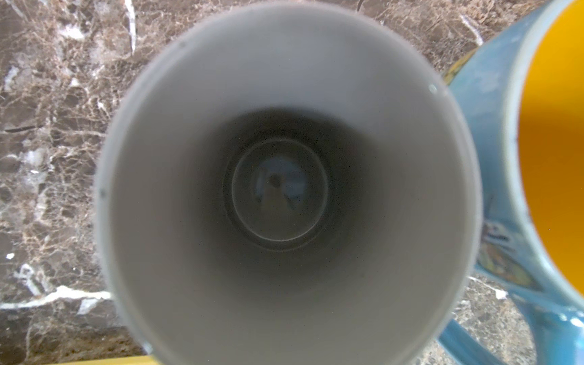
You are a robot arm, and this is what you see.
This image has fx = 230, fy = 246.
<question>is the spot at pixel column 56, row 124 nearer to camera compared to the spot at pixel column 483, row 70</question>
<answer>no</answer>
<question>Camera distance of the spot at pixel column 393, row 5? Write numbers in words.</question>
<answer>seven inches</answer>
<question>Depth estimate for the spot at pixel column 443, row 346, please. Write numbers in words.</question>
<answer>four inches</answer>
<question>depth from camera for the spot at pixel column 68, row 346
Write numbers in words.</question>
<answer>six inches</answer>
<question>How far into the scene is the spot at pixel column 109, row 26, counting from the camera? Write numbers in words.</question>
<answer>six inches</answer>
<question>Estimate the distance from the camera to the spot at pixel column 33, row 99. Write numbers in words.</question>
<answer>six inches</answer>
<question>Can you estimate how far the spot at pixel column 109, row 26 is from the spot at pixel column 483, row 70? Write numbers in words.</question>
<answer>eight inches</answer>
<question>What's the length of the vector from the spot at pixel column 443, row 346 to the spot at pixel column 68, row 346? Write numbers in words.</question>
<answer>nine inches</answer>
